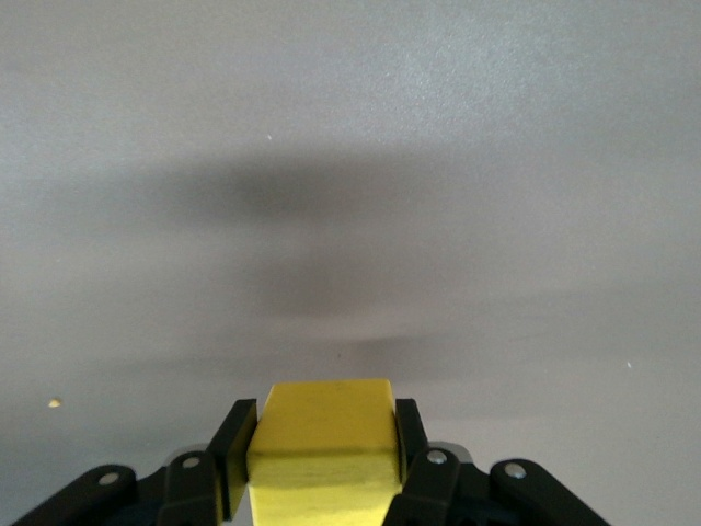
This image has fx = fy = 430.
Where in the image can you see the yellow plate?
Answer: yellow plate not visible
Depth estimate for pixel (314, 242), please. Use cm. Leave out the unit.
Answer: 20
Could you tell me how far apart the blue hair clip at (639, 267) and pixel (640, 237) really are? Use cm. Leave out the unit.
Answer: not in view
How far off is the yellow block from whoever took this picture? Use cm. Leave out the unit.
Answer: 13
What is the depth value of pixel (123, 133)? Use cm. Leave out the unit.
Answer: 19
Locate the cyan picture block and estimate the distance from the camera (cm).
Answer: not visible
